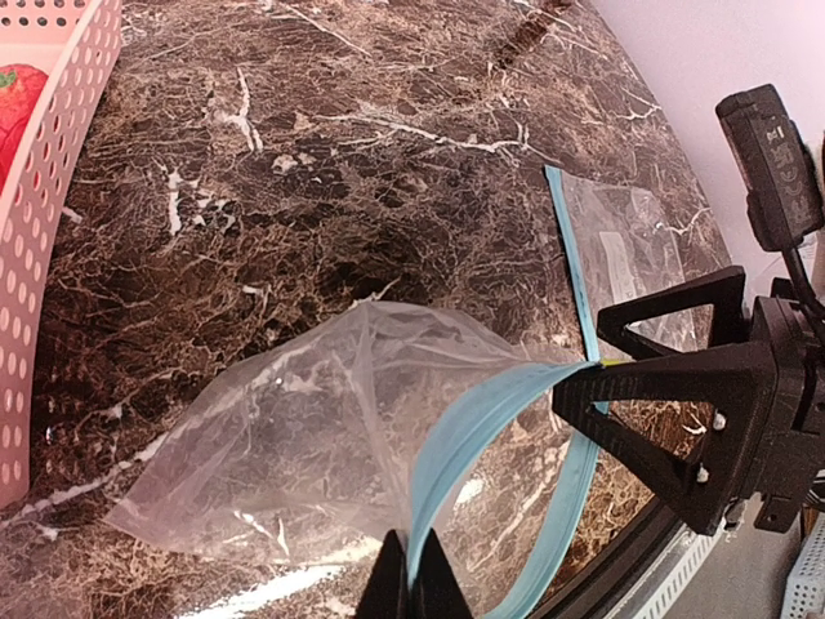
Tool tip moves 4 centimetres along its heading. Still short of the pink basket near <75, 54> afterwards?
yes
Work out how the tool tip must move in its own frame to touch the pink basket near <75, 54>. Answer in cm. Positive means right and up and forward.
-15, 14, 11
